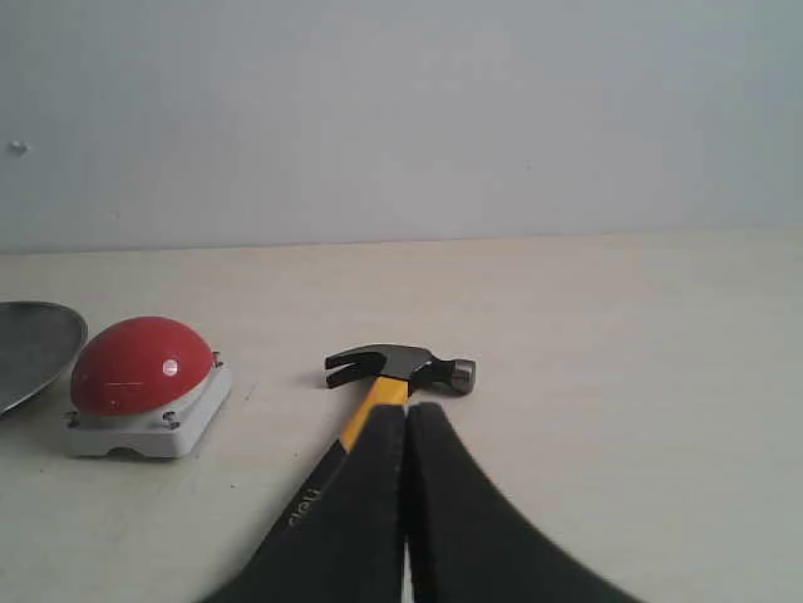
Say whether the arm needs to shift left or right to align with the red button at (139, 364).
left
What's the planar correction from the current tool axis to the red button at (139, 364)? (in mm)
166 mm to the left; 118 mm down
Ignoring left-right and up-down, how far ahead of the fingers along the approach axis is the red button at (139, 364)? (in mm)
approximately 258 mm
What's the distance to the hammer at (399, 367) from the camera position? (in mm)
approximately 448 mm
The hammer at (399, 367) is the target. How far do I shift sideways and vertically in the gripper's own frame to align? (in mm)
2 mm to the right; 143 mm down
